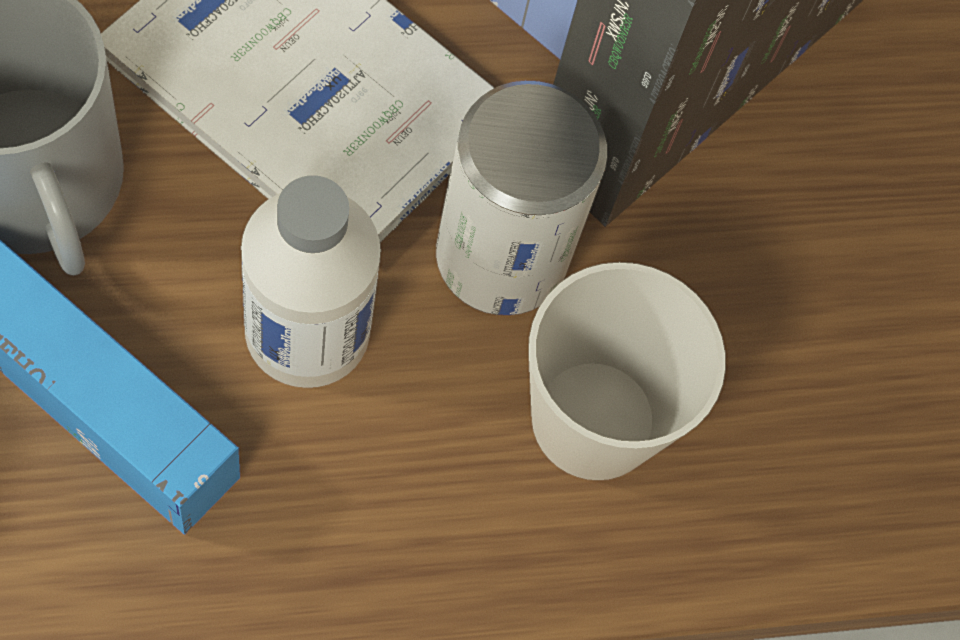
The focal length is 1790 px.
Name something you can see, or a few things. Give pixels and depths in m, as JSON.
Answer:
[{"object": "cup", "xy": [620, 368], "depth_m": 0.871}, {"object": "bottle", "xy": [309, 283], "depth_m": 0.762}]

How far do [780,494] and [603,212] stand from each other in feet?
0.539

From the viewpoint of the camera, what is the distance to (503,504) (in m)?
0.844

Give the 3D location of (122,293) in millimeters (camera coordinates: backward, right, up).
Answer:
(-865, -173, 13)

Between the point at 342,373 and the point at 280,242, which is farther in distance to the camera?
the point at 342,373

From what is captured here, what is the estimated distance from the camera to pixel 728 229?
35.94 inches

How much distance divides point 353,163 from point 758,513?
26.2 centimetres

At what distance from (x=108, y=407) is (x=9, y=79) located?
0.194 m

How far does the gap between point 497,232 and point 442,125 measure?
12.5cm

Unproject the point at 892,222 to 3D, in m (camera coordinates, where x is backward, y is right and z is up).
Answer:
(-0.925, 0.213, 0.050)

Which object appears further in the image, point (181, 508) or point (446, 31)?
point (446, 31)

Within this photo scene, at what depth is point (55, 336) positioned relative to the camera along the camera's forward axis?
2.637 ft

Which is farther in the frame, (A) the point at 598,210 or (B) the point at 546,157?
(A) the point at 598,210

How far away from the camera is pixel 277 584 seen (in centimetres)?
81.9

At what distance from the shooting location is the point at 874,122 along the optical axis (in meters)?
0.947

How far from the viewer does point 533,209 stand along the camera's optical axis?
0.772m

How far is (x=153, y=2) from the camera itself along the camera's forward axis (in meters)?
0.912

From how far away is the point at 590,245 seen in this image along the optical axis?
90.1 cm
